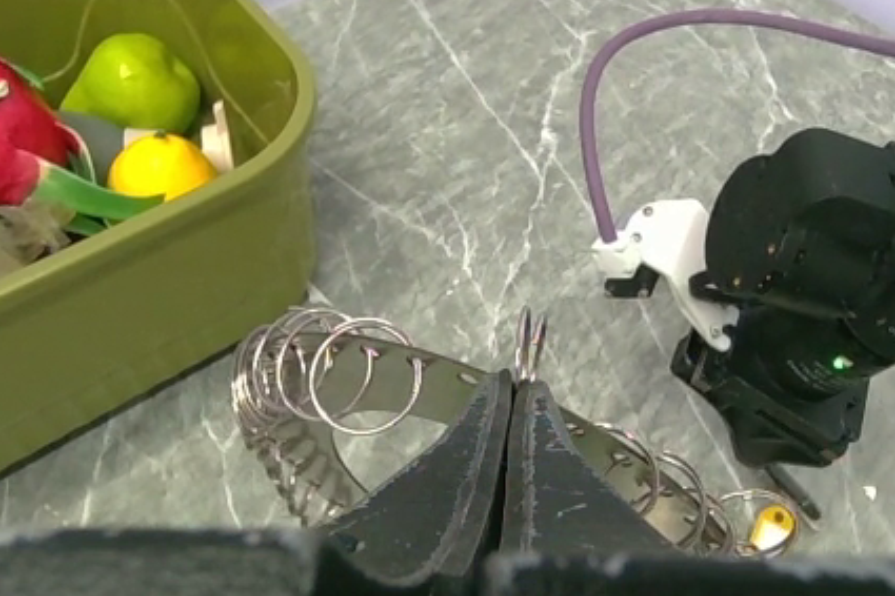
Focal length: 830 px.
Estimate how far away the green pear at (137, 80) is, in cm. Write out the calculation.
Physical size: about 6.7 cm
Edge pixels: (123, 128), (151, 37)
Size in pixels = sqrt((151 - 123)^2 + (128 - 37)^2) = 95 px
Distance from the camera = focal length * physical size / size in pixels = 830 * 6.7 / 95 = 58.5 cm
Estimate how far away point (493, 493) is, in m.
0.09
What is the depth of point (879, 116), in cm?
73.3
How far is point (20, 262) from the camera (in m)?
0.43
